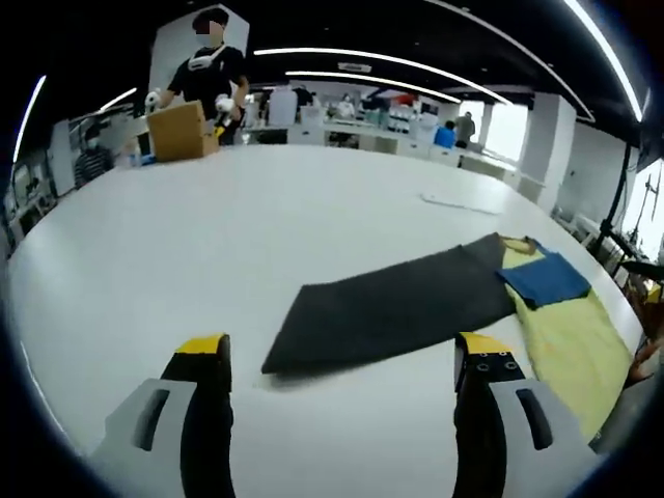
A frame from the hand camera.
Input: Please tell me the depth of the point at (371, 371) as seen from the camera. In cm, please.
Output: 15.7 cm.
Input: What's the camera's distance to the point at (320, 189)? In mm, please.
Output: 487 mm.
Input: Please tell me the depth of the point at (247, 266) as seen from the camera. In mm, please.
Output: 251 mm.
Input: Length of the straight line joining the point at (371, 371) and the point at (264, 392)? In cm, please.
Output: 8.7 cm.
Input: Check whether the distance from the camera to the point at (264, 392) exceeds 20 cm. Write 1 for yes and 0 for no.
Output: 0
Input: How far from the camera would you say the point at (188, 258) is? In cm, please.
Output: 24.3 cm.
